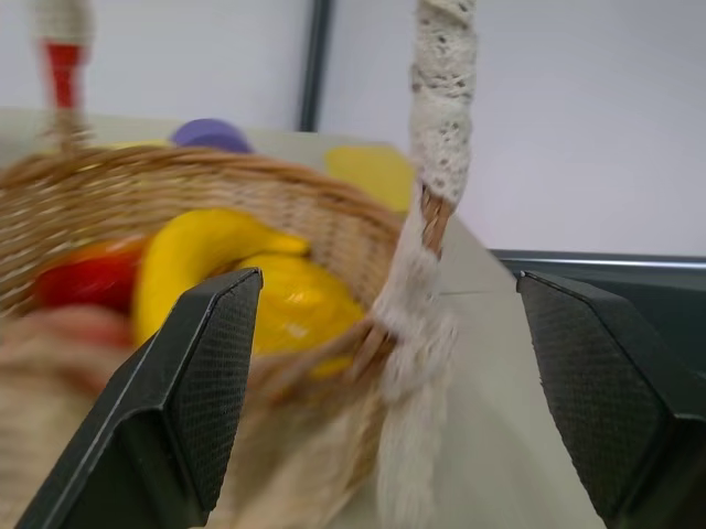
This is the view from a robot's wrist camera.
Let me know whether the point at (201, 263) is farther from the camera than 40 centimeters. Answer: no
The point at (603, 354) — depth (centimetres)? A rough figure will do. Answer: 7
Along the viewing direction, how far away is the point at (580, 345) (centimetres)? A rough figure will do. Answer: 8
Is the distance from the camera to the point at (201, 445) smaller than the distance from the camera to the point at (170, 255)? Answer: yes
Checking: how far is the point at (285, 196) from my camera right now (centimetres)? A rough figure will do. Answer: 28
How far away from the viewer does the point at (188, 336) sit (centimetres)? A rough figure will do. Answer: 7
